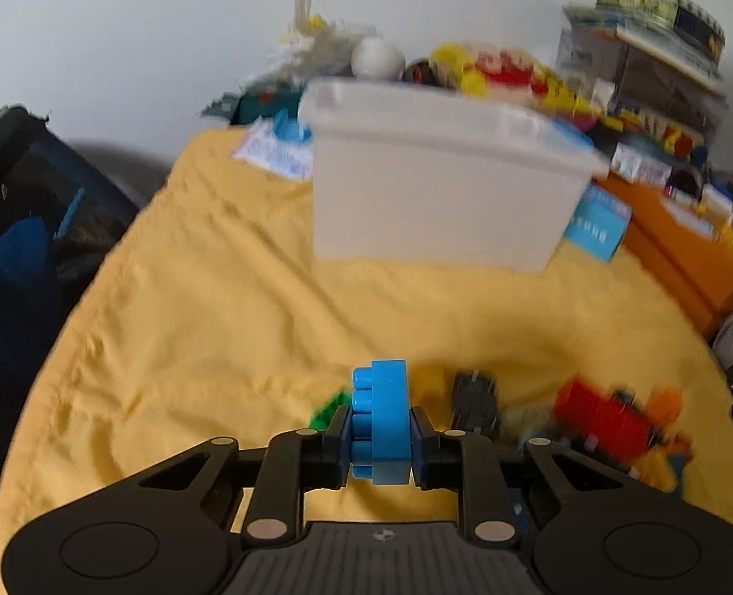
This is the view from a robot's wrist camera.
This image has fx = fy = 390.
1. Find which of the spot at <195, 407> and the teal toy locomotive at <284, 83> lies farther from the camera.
not in the image
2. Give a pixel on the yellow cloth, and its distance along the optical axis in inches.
<215, 298>, 11.3 inches
